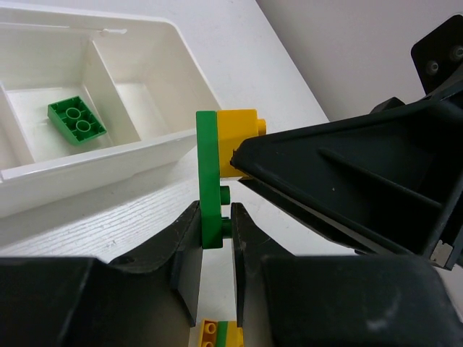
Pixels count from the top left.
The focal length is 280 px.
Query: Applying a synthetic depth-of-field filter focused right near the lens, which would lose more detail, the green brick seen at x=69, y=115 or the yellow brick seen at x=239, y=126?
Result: The green brick
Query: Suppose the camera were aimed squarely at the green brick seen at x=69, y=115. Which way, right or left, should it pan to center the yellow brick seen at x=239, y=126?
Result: Right
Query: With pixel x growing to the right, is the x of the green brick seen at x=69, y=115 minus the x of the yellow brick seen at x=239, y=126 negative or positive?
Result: Negative
